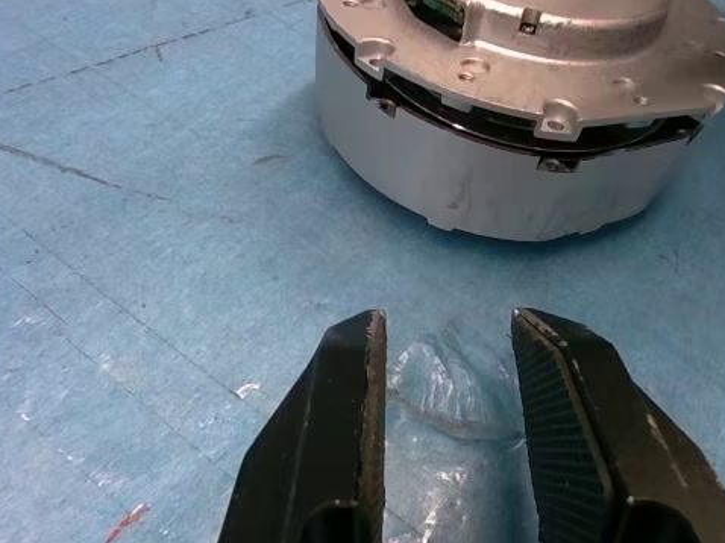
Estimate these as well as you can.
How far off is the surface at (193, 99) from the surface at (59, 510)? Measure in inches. 4.2
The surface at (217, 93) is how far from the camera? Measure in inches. 6.5
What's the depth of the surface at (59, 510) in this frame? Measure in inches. 3.8
